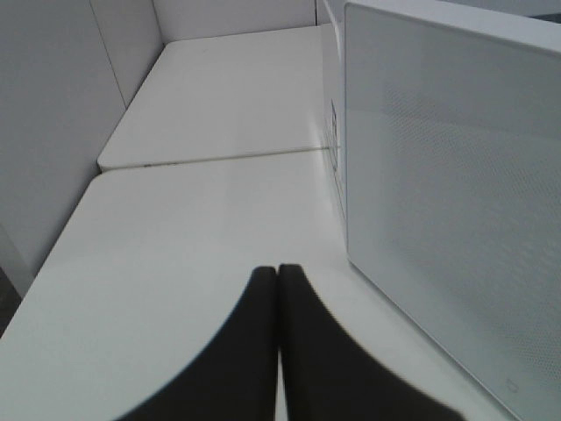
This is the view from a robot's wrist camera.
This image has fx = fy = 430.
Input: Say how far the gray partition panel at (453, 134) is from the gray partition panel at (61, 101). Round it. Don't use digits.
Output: Fifty-two centimetres
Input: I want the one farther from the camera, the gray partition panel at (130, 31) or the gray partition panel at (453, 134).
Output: The gray partition panel at (130, 31)
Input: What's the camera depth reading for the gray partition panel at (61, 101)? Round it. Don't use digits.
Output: Fifty-eight centimetres
